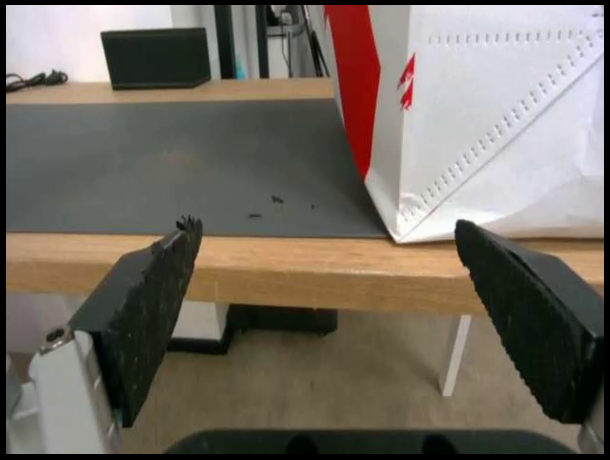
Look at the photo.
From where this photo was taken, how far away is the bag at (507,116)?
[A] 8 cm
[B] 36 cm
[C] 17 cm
[C] 17 cm
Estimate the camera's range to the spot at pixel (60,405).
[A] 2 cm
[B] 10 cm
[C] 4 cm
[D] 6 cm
[D] 6 cm
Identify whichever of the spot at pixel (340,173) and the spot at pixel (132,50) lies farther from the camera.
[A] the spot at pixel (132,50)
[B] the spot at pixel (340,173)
[A] the spot at pixel (132,50)
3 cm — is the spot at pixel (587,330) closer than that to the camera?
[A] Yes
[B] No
[B] No
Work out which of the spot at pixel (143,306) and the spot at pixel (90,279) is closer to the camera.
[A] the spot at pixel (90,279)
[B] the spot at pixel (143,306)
[B] the spot at pixel (143,306)
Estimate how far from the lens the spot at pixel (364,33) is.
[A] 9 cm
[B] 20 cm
[B] 20 cm
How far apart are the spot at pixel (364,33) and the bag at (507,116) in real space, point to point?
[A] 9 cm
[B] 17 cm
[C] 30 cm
[A] 9 cm
